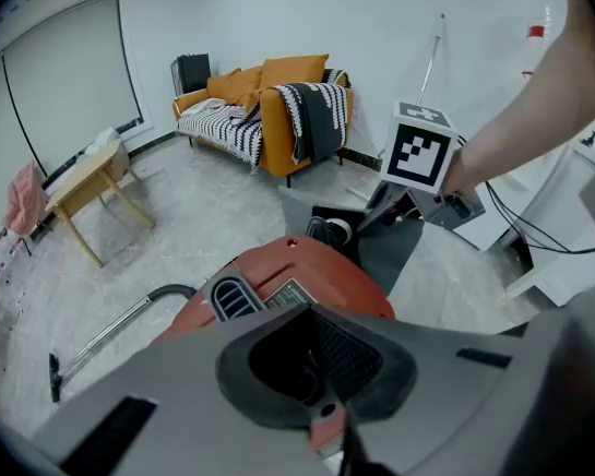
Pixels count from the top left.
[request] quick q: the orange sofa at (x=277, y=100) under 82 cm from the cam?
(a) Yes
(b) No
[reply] a
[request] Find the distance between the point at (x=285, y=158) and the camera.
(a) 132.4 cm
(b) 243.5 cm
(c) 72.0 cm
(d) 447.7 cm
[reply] c
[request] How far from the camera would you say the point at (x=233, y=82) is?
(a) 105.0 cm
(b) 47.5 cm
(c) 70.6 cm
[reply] a
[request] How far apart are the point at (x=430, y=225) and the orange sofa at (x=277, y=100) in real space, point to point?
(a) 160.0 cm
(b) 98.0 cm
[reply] b
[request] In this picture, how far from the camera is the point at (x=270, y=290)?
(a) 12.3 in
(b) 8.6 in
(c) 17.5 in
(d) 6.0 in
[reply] d
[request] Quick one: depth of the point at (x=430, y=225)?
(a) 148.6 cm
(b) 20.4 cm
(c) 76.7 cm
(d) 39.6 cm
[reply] c
